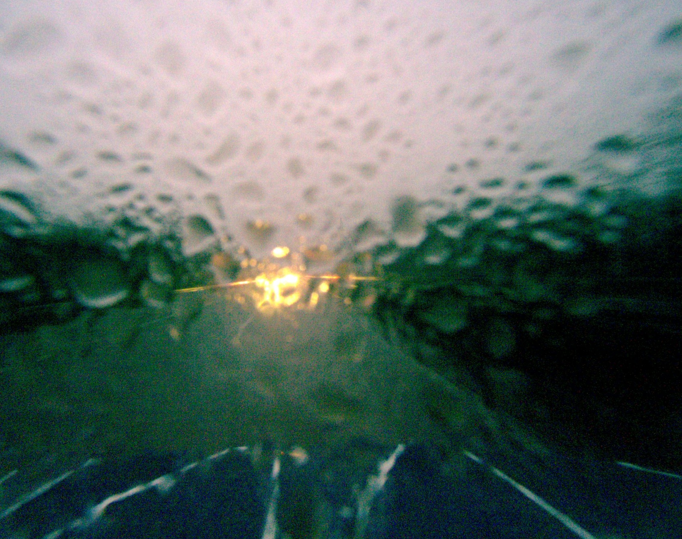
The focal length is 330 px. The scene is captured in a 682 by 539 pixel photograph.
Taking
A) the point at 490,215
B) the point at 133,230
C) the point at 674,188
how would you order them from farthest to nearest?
the point at 490,215 → the point at 133,230 → the point at 674,188

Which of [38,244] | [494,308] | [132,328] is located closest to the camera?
[494,308]

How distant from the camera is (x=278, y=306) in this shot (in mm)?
5978

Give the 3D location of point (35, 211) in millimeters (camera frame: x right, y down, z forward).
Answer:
(-51274, -9705, 48445)

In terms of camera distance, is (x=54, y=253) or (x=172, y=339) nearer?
(x=172, y=339)

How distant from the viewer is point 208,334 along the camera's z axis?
30.6ft

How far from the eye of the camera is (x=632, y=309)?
177 inches

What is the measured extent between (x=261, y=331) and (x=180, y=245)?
5329 cm

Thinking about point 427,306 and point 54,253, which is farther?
point 54,253

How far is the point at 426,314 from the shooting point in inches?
434

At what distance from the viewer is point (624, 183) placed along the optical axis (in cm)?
4058

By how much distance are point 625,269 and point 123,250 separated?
62977 millimetres

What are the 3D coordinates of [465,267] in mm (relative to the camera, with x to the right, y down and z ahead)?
(19556, -167, 57955)

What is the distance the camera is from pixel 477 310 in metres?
7.39

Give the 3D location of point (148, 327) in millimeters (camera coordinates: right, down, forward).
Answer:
(-6979, 2100, 10933)

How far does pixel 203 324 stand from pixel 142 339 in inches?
119

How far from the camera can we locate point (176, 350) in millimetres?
7273

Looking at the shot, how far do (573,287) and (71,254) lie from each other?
182 feet

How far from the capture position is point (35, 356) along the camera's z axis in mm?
6766

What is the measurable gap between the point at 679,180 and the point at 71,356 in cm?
4697

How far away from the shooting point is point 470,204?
69.9 meters

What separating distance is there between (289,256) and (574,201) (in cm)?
5777
